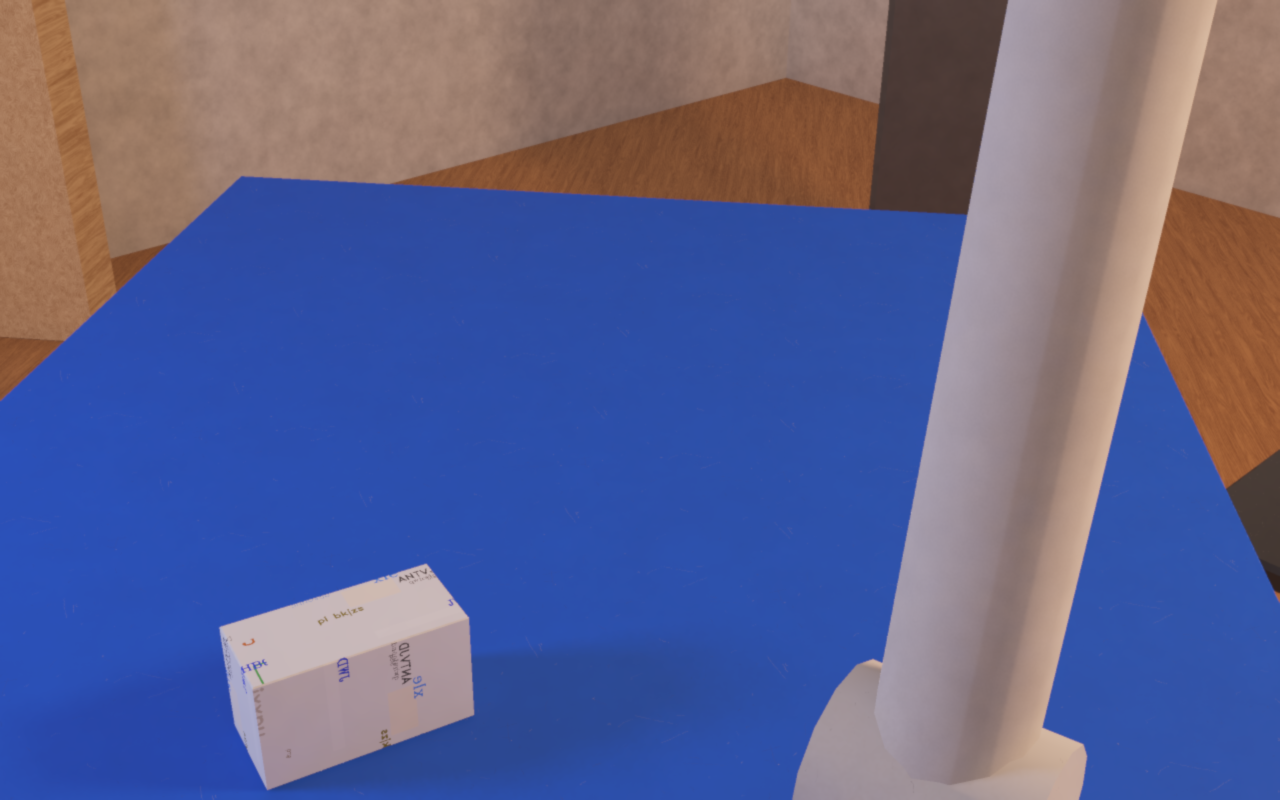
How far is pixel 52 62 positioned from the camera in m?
2.684

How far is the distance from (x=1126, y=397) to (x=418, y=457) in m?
0.641

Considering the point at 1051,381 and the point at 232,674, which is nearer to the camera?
the point at 1051,381

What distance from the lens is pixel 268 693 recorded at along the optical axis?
812 mm

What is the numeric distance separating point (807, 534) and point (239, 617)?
424 millimetres

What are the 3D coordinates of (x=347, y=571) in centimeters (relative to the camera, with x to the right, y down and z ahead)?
(-21.4, 12.6, 103.8)

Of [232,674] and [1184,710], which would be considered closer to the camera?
[232,674]

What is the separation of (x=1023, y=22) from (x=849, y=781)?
0.351 metres

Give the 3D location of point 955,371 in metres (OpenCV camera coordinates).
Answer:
(0.134, -0.012, 0.602)

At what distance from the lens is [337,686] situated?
83.6 cm

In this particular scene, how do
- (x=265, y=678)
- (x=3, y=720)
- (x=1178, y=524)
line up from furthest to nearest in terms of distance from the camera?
(x=1178, y=524), (x=3, y=720), (x=265, y=678)

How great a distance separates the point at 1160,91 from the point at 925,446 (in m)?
0.180

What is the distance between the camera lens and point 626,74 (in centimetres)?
425.5

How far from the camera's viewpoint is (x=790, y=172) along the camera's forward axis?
3.928m

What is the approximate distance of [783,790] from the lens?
2.783 feet

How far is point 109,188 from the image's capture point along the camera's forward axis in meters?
3.264

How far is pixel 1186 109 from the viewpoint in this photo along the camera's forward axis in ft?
1.822

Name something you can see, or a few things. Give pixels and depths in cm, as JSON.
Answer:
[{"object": "box", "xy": [348, 673], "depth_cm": 83.6}]
